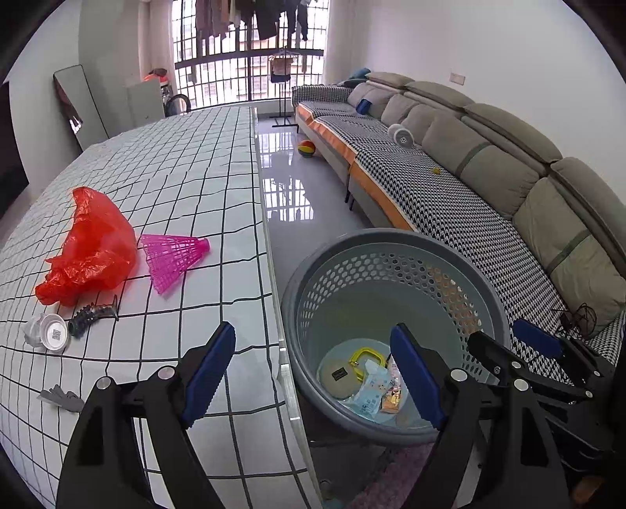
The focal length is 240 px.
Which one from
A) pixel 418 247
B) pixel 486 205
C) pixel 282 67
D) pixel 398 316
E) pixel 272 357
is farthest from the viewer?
pixel 282 67

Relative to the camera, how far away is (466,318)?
0.918ft

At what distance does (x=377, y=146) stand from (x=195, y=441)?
1.428m

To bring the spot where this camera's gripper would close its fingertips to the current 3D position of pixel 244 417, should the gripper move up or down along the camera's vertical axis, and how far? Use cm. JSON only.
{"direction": "down", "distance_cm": 6.9}

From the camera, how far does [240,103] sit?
3002 millimetres

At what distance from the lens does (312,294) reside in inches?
11.71

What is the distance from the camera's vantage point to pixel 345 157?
1325 mm

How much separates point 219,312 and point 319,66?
424.9 cm

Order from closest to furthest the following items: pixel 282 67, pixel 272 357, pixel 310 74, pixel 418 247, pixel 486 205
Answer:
pixel 272 357 < pixel 418 247 < pixel 486 205 < pixel 282 67 < pixel 310 74

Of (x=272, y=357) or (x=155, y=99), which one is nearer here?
(x=272, y=357)

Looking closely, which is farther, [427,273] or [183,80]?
[183,80]

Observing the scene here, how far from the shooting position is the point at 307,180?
184.4 cm

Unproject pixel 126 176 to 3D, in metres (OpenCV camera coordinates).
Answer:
(-0.395, -0.180, 0.370)

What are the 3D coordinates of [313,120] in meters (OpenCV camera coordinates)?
(0.004, -1.170, 1.751)

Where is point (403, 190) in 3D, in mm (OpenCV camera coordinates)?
(370, -292, 905)

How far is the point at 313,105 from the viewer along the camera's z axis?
2.016 metres

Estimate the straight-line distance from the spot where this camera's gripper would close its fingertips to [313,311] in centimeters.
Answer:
19.6

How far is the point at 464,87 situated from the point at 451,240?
162.6 centimetres

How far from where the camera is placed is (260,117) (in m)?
3.187

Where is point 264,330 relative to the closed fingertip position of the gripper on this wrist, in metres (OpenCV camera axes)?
(-0.037, 0.018, 0.047)

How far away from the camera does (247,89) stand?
2.967 metres

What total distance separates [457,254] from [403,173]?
0.862m

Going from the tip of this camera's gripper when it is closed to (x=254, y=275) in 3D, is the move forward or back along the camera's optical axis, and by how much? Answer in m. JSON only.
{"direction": "forward", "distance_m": 0.085}

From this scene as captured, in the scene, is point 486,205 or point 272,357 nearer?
point 272,357

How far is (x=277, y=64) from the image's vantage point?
2352 millimetres

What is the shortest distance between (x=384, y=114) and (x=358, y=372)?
211.2 centimetres

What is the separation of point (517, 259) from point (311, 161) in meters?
1.872
